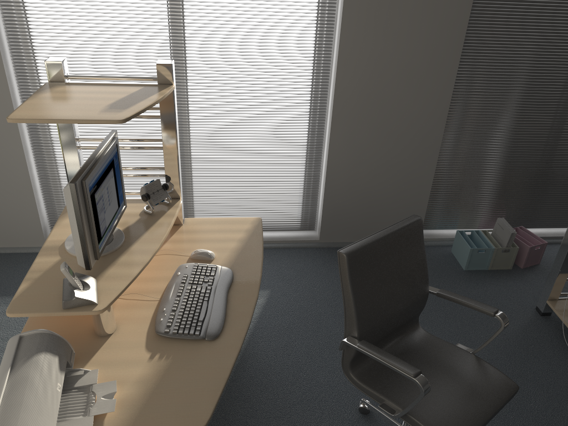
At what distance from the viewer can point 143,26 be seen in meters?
3.05

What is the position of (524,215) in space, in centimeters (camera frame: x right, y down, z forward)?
(192, 2, 393)

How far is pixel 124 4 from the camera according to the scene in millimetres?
2974

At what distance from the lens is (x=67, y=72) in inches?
86.6

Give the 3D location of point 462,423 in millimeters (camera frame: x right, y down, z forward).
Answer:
(667, 785, 1835)

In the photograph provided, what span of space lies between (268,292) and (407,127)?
4.81 ft

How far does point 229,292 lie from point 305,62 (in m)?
1.69

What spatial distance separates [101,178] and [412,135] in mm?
2211

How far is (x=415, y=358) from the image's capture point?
7.07 feet

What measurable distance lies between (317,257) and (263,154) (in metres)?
0.86

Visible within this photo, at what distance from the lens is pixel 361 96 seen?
3.22 m

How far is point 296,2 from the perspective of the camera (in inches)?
116

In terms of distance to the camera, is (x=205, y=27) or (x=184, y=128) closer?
(x=205, y=27)

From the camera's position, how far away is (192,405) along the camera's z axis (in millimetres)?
1625

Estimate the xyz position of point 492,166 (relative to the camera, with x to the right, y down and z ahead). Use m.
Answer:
(1.55, -0.35, 3.67)

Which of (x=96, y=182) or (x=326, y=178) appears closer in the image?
(x=96, y=182)

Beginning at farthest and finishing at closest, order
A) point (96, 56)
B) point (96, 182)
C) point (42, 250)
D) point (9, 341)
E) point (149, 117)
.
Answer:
1. point (96, 56)
2. point (149, 117)
3. point (42, 250)
4. point (96, 182)
5. point (9, 341)

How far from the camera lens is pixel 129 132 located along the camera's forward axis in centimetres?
326

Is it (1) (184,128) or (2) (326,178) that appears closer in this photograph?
(1) (184,128)

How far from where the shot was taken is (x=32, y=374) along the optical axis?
1513 millimetres

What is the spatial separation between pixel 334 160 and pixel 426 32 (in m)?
1.00

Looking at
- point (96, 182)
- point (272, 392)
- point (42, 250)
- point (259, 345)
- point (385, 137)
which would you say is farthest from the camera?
point (385, 137)

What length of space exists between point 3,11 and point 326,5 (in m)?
1.90
